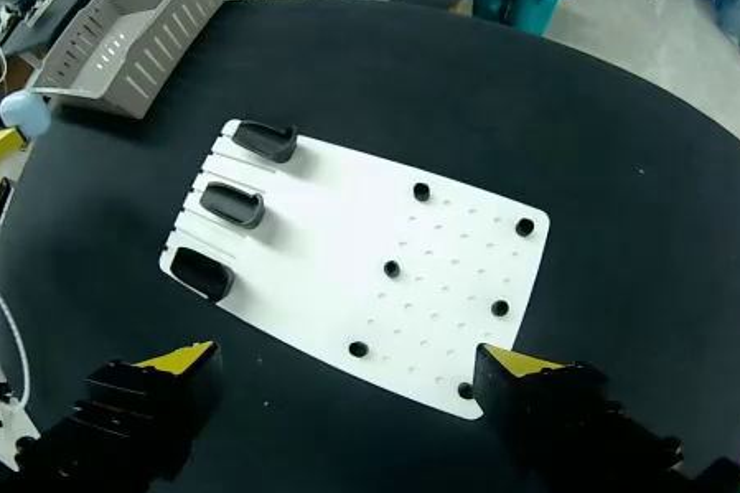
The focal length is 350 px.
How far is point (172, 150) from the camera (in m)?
0.34
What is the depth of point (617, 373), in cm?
18.7
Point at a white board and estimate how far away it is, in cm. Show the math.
Position in the image: (358, 254)
Opposite edges: (314, 356), (391, 161)
Size in the image = sqrt((391 - 314)**2 + (356 - 161)**2) = 210 px
Physical size ~ 15.8 cm
Depth = focal length * physical size / size in the image = 350 * 15.8 / 210 = 26.3 cm
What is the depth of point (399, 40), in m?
0.31
